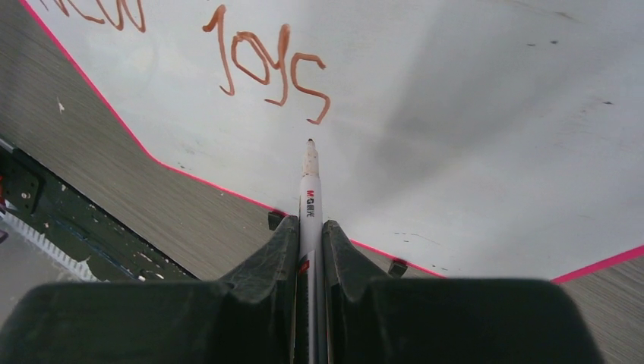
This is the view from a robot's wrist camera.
**Question:** Is pixel (365, 23) more in the foreground than pixel (404, 311)? Answer yes or no.
**Answer:** no

**Question:** Camera distance of pixel (25, 20) (mm)?
**Answer:** 437

**Question:** I need the actual distance from pixel (25, 20) to pixel (175, 302), not the on-screen one. Answer in mm.
**Answer:** 601

**Question:** Between pixel (209, 48) and pixel (72, 50), which is nearer the lens?
**Answer:** pixel (209, 48)

**Question:** If I drew a straight line from pixel (314, 171) to pixel (365, 23), how long would it be (mm)?
**Answer:** 68

